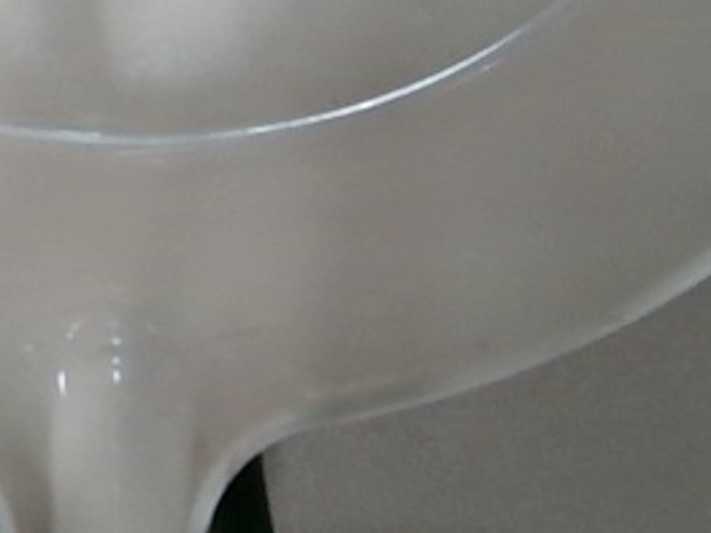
What's the range from the camera to pixel (36, 20) (centimeters)? The z-distance from the camera to pixel (36, 20) is 16.2 cm.
What's farther from the viewpoint: pixel (87, 120) or pixel (471, 412)? In this photo, of pixel (87, 120) and pixel (471, 412), the more distant one is pixel (471, 412).
Work out whether pixel (509, 401) or pixel (355, 363) is the more distant one. Comparing pixel (509, 401) with pixel (355, 363), the object at greater depth is pixel (509, 401).
How far does the camera sit from pixel (690, 209) (centimeters)? Seen from the camera, pixel (690, 209) lies at a depth of 14.2 cm.
